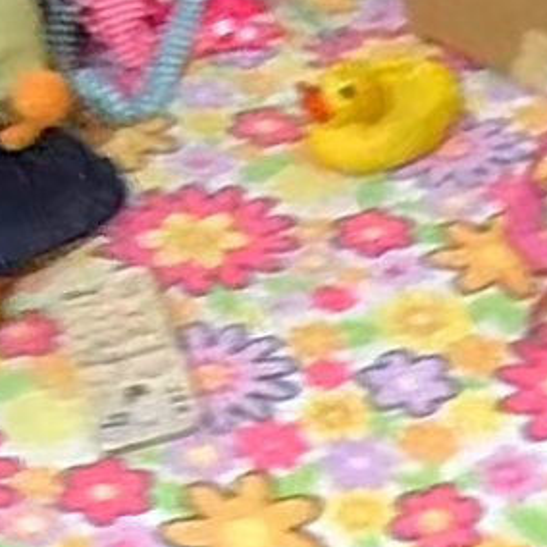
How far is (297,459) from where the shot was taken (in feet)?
2.676

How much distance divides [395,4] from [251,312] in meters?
0.398

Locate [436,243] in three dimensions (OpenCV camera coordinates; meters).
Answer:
(0.123, -0.022, 0.945)

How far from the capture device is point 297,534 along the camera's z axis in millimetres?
779

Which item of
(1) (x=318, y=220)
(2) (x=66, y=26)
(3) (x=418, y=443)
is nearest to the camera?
(3) (x=418, y=443)

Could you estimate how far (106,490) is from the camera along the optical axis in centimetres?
80.4

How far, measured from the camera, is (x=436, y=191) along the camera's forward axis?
3.221ft

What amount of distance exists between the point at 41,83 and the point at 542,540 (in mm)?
564

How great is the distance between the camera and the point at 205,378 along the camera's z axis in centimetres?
86.1

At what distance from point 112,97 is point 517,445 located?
0.472 metres

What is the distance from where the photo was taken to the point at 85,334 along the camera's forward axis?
34.96 inches

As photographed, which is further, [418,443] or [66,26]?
[66,26]

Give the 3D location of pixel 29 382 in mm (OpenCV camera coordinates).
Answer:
(-174, 78, 865)

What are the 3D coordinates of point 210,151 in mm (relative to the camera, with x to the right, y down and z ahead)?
(-53, -102, 1034)

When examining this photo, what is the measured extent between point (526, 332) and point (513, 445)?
3.55 inches

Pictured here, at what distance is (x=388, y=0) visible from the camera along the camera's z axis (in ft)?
3.844

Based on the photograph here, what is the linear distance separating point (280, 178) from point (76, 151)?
17.2cm

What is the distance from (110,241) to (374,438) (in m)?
0.273

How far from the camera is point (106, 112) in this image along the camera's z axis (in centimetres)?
105.4

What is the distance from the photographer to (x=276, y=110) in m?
1.066

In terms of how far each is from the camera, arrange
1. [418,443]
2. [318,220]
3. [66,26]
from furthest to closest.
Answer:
[66,26], [318,220], [418,443]

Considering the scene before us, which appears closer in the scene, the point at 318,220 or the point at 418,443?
the point at 418,443
